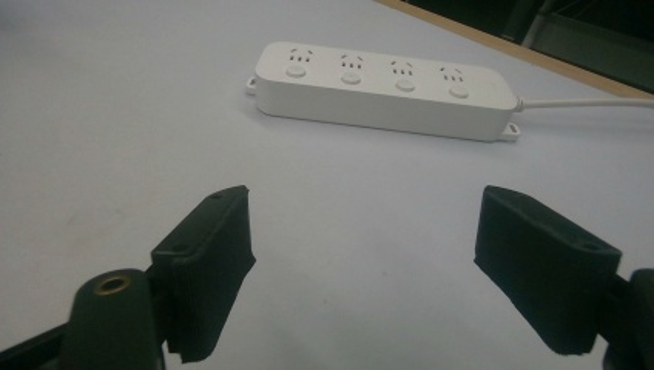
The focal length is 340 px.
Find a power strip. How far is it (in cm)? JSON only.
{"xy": [355, 88], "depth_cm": 24.3}
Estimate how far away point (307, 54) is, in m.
0.27
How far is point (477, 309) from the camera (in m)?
0.17
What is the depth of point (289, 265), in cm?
17.6
